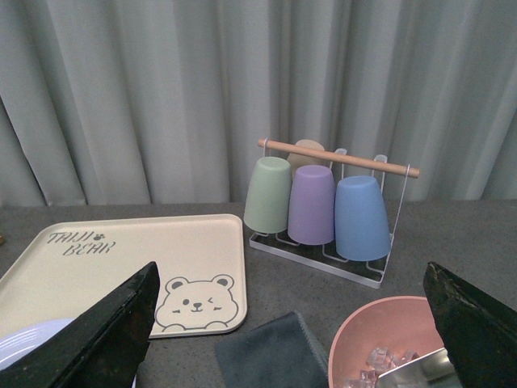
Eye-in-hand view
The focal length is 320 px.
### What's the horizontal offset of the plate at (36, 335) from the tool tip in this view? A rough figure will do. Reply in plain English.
Relative to the jaws, the side-to-side position of the plate at (36, 335) is 28 centimetres to the left.

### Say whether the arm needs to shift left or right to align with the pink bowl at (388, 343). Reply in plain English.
The pink bowl at (388, 343) is positioned to the gripper's right.

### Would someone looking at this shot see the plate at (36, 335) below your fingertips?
Yes.

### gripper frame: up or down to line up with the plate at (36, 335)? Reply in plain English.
In the end effector's frame, the vertical direction toward the plate at (36, 335) is down.

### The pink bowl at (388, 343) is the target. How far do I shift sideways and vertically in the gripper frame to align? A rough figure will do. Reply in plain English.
The sideways and vertical offset from the gripper's axis to the pink bowl at (388, 343) is 14 centimetres to the right and 25 centimetres down.

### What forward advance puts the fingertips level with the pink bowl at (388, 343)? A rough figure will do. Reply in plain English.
Along where the gripper points, the separation between its tips and the pink bowl at (388, 343) is 15 centimetres.

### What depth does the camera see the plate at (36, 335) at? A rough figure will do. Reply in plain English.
In this image, the depth of the plate at (36, 335) is roughly 39 centimetres.

